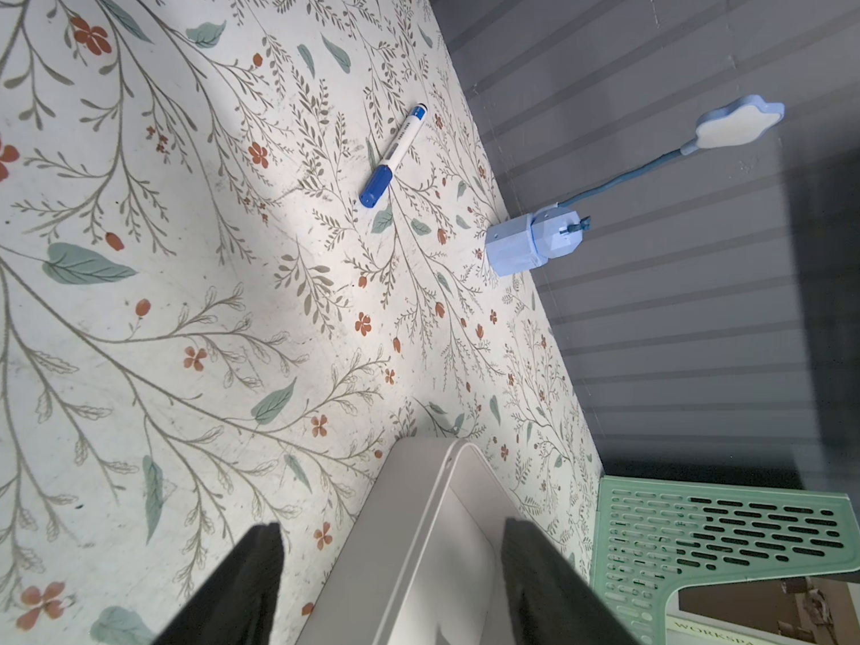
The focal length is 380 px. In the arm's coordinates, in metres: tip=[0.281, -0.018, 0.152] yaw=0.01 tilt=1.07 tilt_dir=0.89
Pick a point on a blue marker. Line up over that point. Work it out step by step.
Blue marker: pixel (382, 175)
Where the gripper would land: (170, 494)
Error right in the image ≈ 0.123 m
Error up in the image ≈ 0.217 m
Image right, in the arm's axes = (cos(yaw), sin(yaw)) = (cos(0.01), sin(0.01)) = (1.000, 0.010)
Image up, in the arm's axes = (-sin(yaw), cos(yaw)) = (-0.010, 1.000)
Move = error right × image right + error up × image up = 0.123 × (1.000, 0.010) + 0.217 × (-0.010, 1.000) = (0.121, 0.218) m
Goal = tip + move = (0.281, -0.018) + (0.121, 0.218) = (0.402, 0.200) m
Distance to move = √(0.121² + 0.218²) = 0.249 m
Lined up before the move (within 0.02 m)? 0.249 ≥ 0.02, so no
